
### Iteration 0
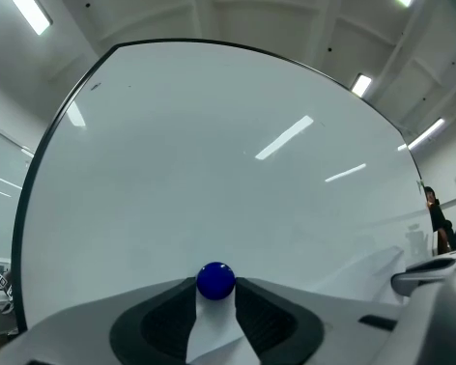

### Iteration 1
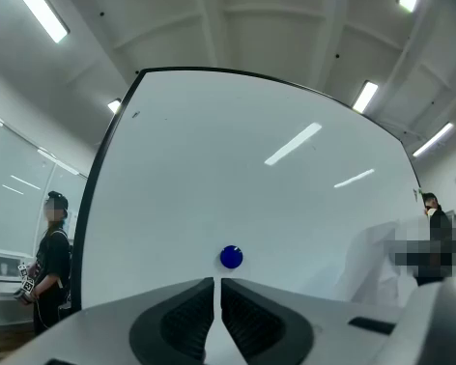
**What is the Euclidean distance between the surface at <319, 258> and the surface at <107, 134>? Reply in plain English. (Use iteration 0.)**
Straight line: 27.3 cm.

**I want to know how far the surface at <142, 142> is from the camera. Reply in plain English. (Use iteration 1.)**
24.0 cm, roughly.

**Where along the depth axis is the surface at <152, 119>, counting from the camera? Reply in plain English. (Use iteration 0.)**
Maybe 15.8 cm.

